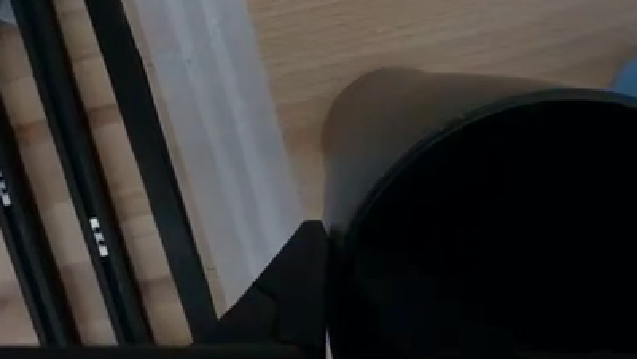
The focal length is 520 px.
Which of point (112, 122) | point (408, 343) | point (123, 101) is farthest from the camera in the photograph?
point (112, 122)

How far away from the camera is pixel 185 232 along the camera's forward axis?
0.21 meters

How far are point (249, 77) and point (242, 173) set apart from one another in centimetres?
4.1

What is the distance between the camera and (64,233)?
0.36 meters

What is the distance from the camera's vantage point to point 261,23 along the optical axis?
0.21m

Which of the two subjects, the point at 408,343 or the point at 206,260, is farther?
the point at 206,260

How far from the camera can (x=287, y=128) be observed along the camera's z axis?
0.715 ft

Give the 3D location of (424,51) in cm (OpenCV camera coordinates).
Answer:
(4.4, -5.3, 21.6)

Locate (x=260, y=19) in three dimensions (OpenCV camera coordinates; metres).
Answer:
(-0.024, -0.066, 0.209)

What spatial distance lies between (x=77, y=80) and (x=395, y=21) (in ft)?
0.81

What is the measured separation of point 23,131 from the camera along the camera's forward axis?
0.35m

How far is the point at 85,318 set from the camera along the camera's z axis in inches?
14.85

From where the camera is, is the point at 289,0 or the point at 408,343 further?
the point at 289,0

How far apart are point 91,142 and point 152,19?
18.5cm

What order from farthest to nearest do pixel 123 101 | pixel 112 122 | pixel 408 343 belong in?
pixel 112 122 > pixel 123 101 > pixel 408 343

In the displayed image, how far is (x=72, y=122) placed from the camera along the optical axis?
348mm

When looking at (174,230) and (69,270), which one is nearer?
(174,230)

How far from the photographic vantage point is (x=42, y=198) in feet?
1.18

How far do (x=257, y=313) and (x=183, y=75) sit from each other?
0.16 metres

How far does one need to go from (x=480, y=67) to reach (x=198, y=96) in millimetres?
118

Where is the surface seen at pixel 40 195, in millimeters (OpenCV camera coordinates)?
(-201, 12, 359)

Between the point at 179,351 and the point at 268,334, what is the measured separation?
0.088ft

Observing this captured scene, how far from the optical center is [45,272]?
14.15 inches
